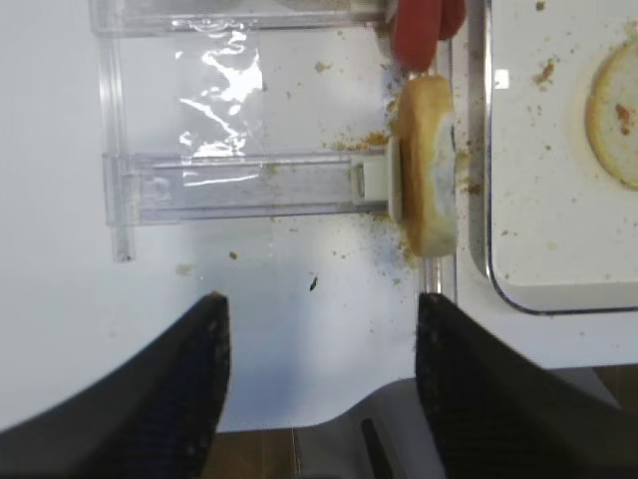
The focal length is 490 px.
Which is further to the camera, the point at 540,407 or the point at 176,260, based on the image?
the point at 176,260

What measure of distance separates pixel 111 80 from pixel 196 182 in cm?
6.9

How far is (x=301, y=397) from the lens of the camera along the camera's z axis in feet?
0.92

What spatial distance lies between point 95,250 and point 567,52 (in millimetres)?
281

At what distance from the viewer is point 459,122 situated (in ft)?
0.90

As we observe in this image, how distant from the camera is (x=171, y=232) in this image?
27.0 cm

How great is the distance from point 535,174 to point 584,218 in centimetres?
3.8

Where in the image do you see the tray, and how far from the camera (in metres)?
(558, 289), 0.277 metres

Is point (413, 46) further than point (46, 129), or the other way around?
point (46, 129)

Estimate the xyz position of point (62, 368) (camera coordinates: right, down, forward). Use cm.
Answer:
(-14.3, 8.4, 27.3)

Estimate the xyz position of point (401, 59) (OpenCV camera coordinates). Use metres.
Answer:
(0.038, -0.073, 0.229)

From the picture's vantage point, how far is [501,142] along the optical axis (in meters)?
0.27

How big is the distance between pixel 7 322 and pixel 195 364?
232 millimetres

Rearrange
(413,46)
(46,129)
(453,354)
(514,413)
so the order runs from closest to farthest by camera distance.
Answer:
(514,413), (453,354), (413,46), (46,129)

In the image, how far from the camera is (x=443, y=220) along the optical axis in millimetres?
194

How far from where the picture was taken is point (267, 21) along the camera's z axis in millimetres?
263

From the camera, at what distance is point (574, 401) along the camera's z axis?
0.07 m

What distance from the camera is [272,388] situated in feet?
0.92
